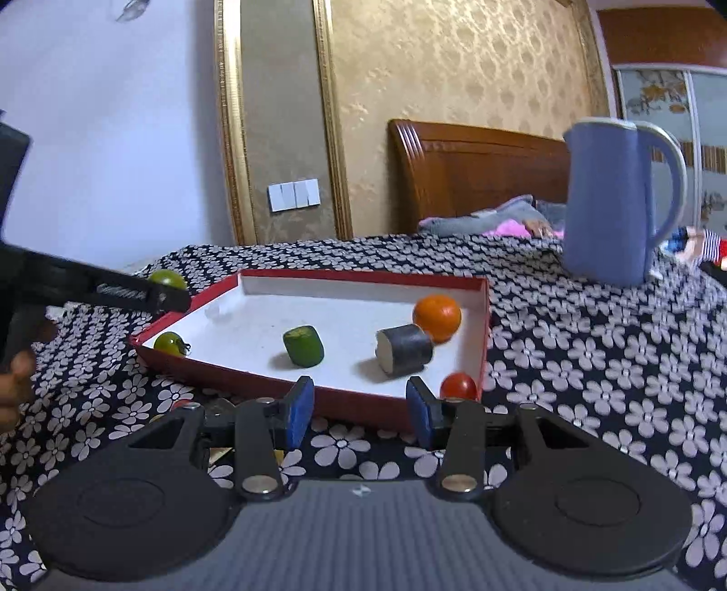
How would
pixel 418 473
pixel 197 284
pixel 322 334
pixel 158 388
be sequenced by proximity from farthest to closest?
pixel 197 284 → pixel 322 334 → pixel 158 388 → pixel 418 473

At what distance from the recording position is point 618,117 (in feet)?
7.118

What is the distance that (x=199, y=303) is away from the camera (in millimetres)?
377

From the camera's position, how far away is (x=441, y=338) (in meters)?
0.284

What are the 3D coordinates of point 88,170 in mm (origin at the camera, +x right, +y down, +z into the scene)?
(-870, -424, 760)

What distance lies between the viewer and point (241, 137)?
933 mm

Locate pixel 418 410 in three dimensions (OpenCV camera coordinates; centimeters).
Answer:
(1.9, 3.5, 10.6)

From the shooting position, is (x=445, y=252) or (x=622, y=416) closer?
(x=622, y=416)

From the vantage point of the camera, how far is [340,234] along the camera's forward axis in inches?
47.23

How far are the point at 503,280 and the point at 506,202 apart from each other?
1169mm

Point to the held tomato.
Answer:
(167,279)

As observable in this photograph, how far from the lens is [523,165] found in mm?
1486

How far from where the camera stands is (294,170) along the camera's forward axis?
106.0 centimetres

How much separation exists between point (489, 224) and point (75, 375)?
1.289 m

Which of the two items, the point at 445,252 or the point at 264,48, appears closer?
the point at 445,252

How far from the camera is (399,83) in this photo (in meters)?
1.176

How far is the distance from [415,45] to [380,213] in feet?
2.625

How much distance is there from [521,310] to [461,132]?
1.282 m
